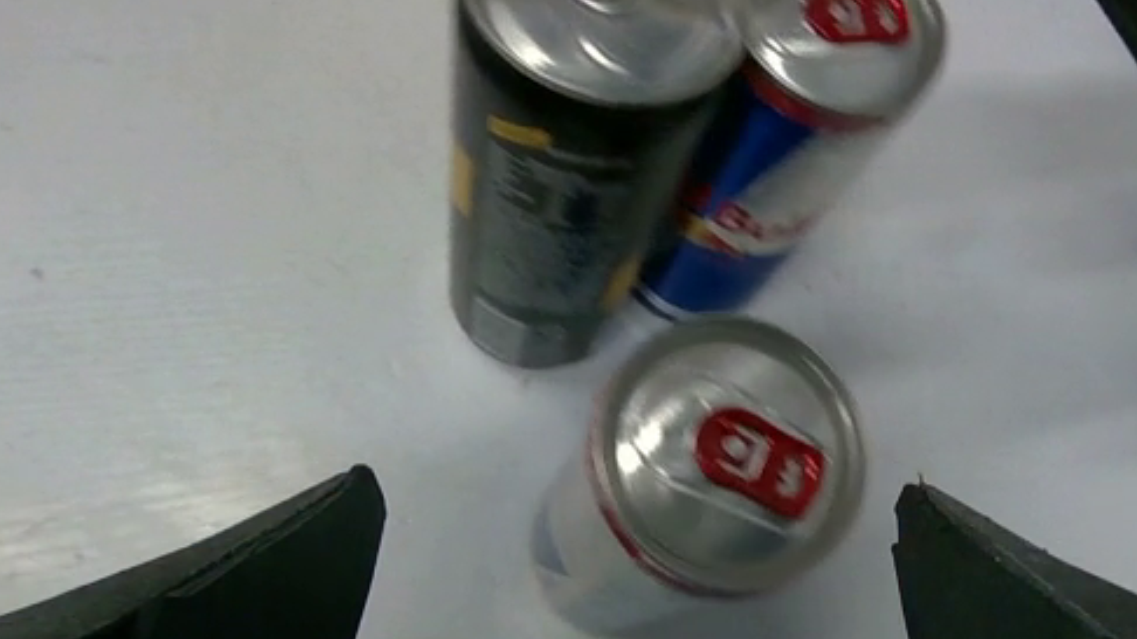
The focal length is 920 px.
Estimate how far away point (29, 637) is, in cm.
8.1
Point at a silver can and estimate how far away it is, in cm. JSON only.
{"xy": [710, 464], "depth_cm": 16.3}
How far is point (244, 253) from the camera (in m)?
0.289
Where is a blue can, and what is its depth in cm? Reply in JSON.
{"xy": [796, 97], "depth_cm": 19.6}
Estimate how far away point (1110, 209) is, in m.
0.379
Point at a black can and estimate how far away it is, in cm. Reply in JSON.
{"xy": [576, 108], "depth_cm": 17.0}
